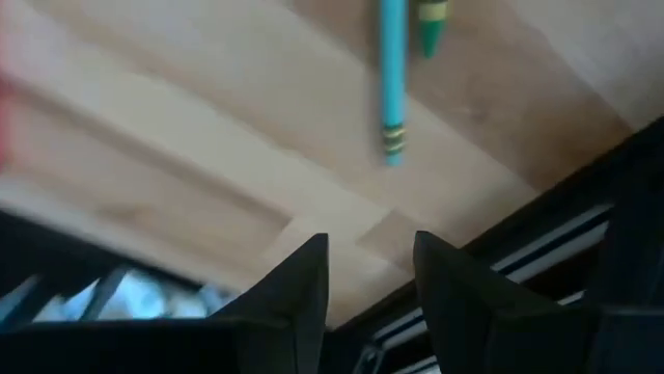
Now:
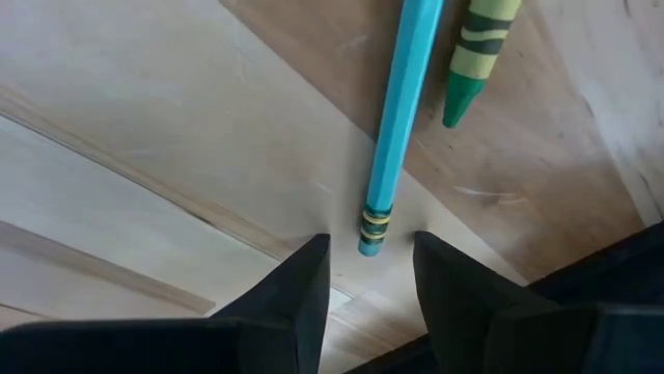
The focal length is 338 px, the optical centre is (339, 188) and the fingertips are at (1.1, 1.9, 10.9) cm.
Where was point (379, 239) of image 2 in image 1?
[398, 149]
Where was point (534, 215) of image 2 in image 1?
[525, 128]
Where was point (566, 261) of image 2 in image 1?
[571, 168]
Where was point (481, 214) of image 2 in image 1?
[476, 128]
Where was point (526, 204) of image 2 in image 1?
[513, 117]
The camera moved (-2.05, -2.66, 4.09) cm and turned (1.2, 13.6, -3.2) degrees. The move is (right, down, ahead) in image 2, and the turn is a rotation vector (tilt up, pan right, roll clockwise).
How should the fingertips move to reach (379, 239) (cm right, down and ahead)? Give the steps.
Same point in image 1: (398, 149)
Lens distortion: small
Corrected for the turn = (398, 149) rotated by (-1.2, -13.6, 3.2) degrees = (319, 158)
Disparity in y = 158 − 239 = -81 px
Pixels from centre = 158 − 188 = -30 px
Depth = (focal length × move down − pixels from centre × move ahead) / disparity = (338 × (-2.66) − (-30) × 4.09) / (-81) = (-899.08 − (-122.7)) / (-81) = -776.38 / (-81) = 9.6 cm
Right of the camera = (x − centre x) × depth / focal length = (379 − 339) × 9.6 / 338 = 1.1 cm
Down from the camera = (y − centre y) × depth / focal length = (239 − 188) × 9.6 / 338 = 1.4 cm
From the fingertips = (right, down, depth) − fingertips = (1.1, 1.4, 9.6) − (1.1, 1.9, 10.9) = (0.0, -0.5, -1.3) cm
Would the fingertips close on that exact spot? yes
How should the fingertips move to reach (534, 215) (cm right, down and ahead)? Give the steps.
Same point in image 1: (525, 128)
Lens distortion: small
Corrected for the turn = (525, 128) rotated by (-1.2, -13.6, 3.2) degrees = (433, 148)
Disparity in x = 433 − 534 = -101 px
Pixels from centre = 433 − 339 = 94 px
Depth = (focal length × move right − pixels from centre × move ahead) / disparity = (338 × (-2.05) − 94 × 4.09) / (-101) = (-692.9 − 384.46) / (-101) = -1077.36 / (-101) = 10.7 cm
Right of the camera = (x − centre x) × depth / focal length = (534 − 339) × 10.7 / 338 = 6.2 cm
Down from the camera = (y − centre y) × depth / focal length = (215 − 188) × 10.7 / 338 = 0.9 cm
From the fingertips = (right, down, depth) − fingertips = (6.2, 0.9, 10.7) − (1.1, 1.9, 10.9) = (5.1, -1.0, -0.2) cm
Would the fingertips close on that exact spot? no
